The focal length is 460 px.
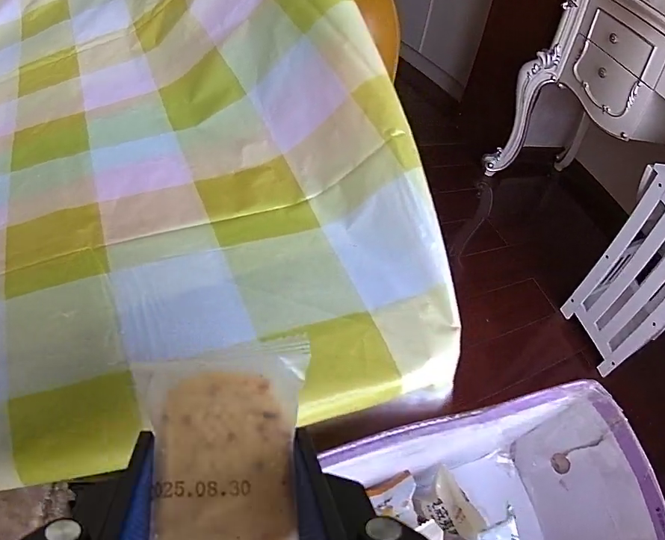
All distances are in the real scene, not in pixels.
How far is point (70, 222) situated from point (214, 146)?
0.334ft

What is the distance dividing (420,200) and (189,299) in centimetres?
12.4

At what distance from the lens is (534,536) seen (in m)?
0.292

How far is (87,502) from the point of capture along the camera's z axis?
74mm

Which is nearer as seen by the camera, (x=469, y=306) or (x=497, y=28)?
(x=469, y=306)

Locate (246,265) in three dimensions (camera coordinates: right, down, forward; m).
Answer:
(-0.042, -0.002, 0.222)

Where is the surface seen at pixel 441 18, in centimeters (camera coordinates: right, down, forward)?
(51.9, -107.1, 173.0)

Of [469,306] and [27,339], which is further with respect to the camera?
[469,306]

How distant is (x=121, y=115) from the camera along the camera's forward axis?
0.289 m

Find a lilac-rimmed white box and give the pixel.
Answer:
[631,461]

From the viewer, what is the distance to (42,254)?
202 millimetres

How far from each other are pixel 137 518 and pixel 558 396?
250 mm

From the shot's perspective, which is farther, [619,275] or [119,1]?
[619,275]

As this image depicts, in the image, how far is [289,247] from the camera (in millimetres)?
235

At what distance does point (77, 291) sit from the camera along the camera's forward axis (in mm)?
192

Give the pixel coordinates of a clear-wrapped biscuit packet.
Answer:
(224, 482)

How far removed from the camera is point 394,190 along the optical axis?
0.773 feet

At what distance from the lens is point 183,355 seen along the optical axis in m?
0.183

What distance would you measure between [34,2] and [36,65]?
13.4 cm
